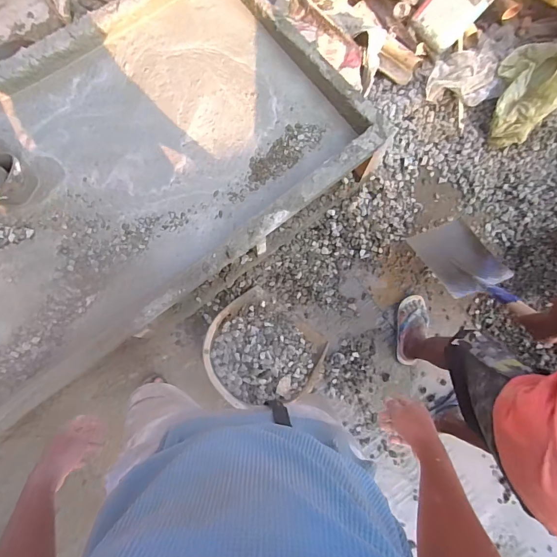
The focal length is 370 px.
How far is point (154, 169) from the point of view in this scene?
1212 mm

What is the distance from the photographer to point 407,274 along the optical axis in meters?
1.512

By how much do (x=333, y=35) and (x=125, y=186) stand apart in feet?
3.092

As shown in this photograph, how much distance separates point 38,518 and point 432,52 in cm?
171.5

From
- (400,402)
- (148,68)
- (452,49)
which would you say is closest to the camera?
(400,402)

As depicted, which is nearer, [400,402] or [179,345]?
[400,402]

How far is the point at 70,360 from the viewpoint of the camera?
3.535 feet

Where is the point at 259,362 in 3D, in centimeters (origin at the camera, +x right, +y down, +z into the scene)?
(-7.0, 29.7, 131.7)

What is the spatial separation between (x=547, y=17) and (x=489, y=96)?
33.4 centimetres

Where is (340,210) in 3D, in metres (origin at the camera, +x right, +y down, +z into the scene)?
(0.237, -0.262, 1.462)

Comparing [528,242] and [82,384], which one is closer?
[82,384]

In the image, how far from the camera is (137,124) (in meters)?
1.228

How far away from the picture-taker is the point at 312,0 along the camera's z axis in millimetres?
1468

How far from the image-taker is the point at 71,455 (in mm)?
573

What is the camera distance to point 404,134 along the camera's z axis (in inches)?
59.40

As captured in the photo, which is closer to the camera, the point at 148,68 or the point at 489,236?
the point at 148,68

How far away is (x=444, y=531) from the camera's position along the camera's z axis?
47.1 centimetres

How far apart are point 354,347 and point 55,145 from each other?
1251 millimetres

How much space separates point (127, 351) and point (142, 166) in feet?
2.120

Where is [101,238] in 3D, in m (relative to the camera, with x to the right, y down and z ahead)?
(-0.560, -0.124, 1.156)

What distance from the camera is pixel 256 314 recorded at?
55.71 inches

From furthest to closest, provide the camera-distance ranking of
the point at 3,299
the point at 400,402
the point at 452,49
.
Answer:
the point at 452,49
the point at 3,299
the point at 400,402

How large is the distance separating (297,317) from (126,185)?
2.505ft
